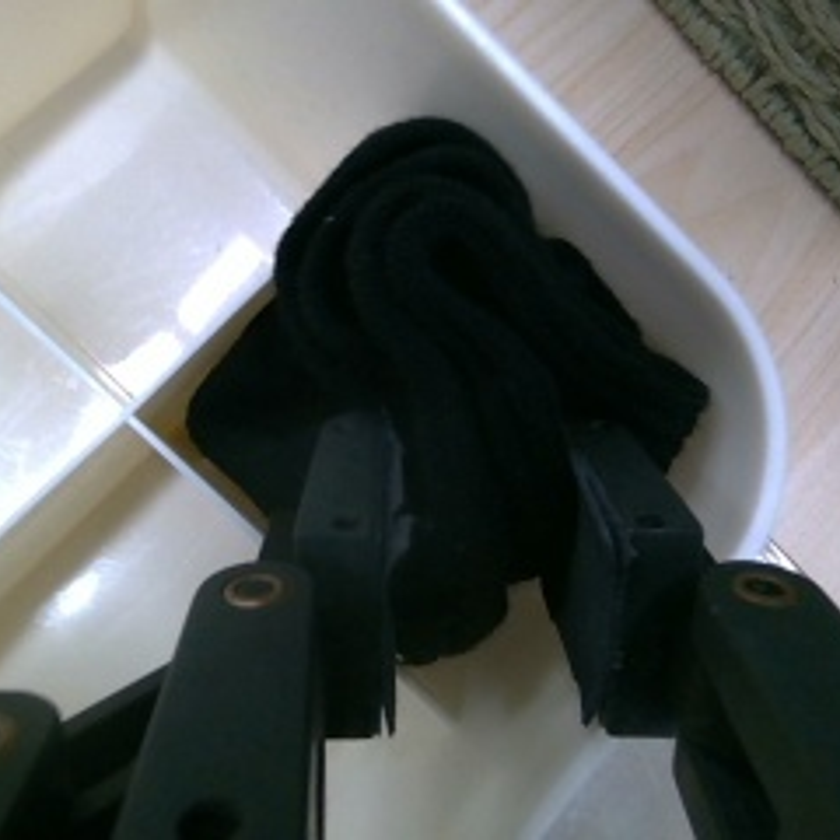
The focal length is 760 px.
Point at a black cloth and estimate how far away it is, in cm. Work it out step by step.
Pixel: (442, 320)
Edges: (285, 236), (572, 529)
Span in pixels = √((572 - 285)² + (529 - 236)²) = 410 px
Physical span ≈ 4.5 cm
Distance from the camera = focal length × physical span / span in pixels = 760 × 4.5 / 410 = 8.3 cm
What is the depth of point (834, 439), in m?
0.182
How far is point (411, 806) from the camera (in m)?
0.154
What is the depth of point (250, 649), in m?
0.062
